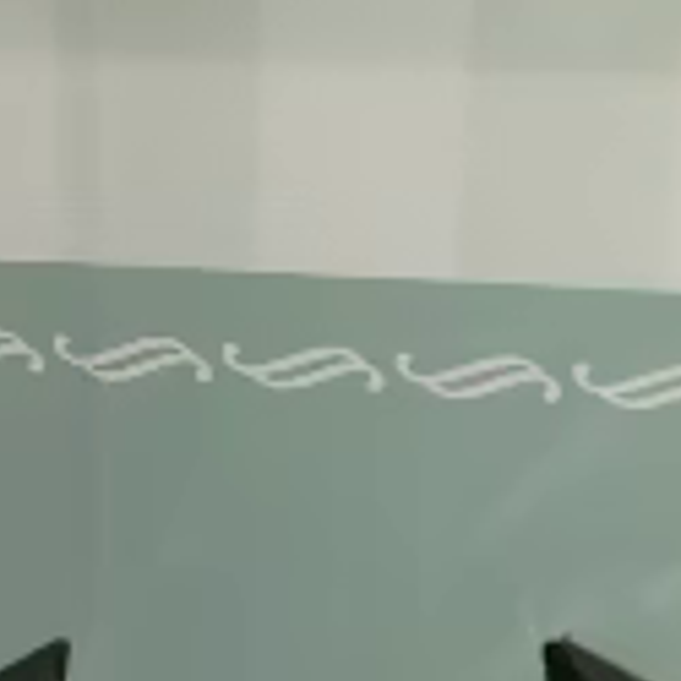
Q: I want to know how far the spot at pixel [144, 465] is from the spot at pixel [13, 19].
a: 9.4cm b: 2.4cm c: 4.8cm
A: a: 9.4cm
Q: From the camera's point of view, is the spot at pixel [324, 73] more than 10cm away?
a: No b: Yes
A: b: Yes
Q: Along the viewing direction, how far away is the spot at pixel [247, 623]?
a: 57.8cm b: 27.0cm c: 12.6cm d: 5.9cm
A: b: 27.0cm
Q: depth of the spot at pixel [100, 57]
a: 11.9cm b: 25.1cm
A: b: 25.1cm
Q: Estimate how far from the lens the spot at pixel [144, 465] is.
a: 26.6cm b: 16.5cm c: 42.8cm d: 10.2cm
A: a: 26.6cm
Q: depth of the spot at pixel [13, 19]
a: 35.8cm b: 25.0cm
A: b: 25.0cm
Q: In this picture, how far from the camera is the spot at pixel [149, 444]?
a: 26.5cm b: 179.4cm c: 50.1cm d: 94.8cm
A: a: 26.5cm
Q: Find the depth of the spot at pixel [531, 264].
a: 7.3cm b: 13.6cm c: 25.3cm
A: c: 25.3cm
